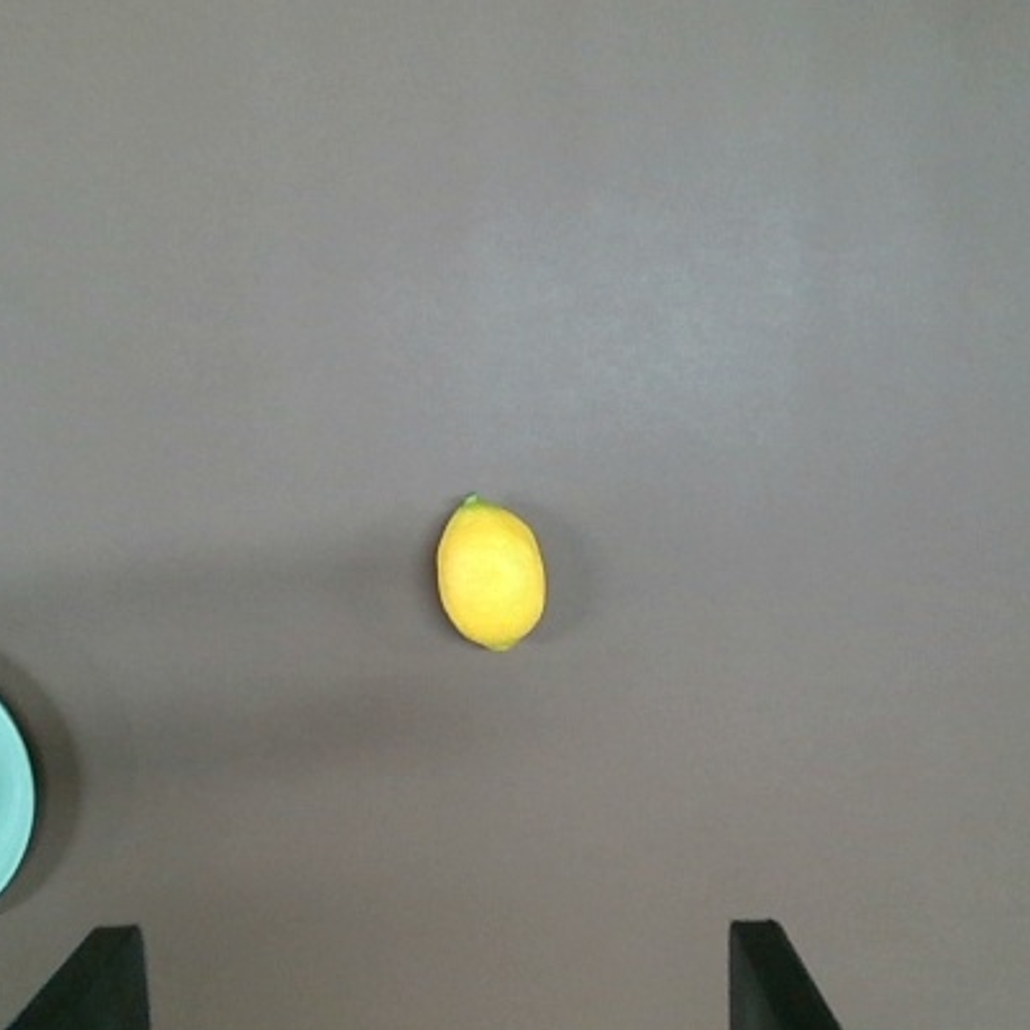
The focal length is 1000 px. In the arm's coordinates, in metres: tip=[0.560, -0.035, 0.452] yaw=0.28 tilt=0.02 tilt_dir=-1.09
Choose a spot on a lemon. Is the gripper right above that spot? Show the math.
Lemon: at (490, 570)
Where the gripper would land: (476, 585)
Gap right in the image: about 0.008 m
Gap up in the image: about 0.008 m
Image right, in the arm's axes = (cos(yaw), sin(yaw)) = (cos(0.28), sin(0.28)) = (0.961, 0.276)
Image up, in the arm's axes = (-sin(yaw), cos(yaw)) = (-0.276, 0.961)
Move = gap right * image right + gap up * image up = 0.008 * (0.961, 0.276) + 0.008 * (-0.276, 0.961) = (0.005, 0.010) m
New position = tip + move = (0.560, -0.035) + (0.005, 0.010) = (0.565, -0.025) m
Length of the move = sqrt(0.005^2 + 0.010^2) = 0.011 m
Lined up (within 0.02 m)? 0.011 < 0.02, so yes
